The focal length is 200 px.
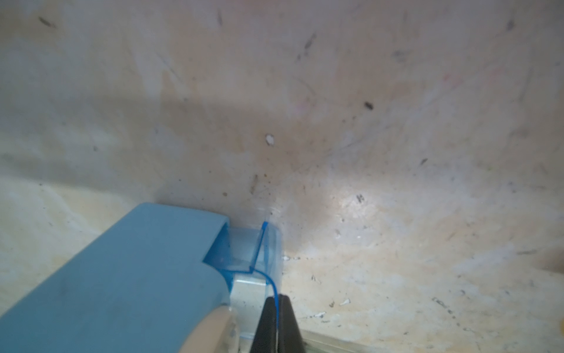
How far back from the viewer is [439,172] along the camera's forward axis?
75 millimetres

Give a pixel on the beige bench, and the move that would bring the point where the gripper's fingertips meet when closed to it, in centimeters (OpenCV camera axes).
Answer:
[397,153], offset (4.4, -6.1, -2.0)

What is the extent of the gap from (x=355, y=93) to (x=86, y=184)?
0.146 metres

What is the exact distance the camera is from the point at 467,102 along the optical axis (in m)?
0.063

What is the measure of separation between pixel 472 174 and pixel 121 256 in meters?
0.134

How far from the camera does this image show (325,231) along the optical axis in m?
0.099

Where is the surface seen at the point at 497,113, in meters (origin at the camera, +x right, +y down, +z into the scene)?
(0.070, -0.021, 0.063)

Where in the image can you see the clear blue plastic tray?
[244, 250]

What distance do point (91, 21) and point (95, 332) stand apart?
0.312ft

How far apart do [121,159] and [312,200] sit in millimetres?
97

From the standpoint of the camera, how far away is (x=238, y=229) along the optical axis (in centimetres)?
10.6

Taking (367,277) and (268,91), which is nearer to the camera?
(268,91)

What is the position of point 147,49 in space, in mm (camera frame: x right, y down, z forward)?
(-48, -46, 72)

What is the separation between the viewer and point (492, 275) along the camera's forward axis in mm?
95

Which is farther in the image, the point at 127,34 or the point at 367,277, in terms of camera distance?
the point at 367,277

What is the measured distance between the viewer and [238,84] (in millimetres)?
73

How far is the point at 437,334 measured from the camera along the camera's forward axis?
0.124 m

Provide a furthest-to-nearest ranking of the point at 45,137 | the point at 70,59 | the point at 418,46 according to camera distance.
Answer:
the point at 45,137 → the point at 70,59 → the point at 418,46

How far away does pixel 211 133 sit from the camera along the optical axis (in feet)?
0.275
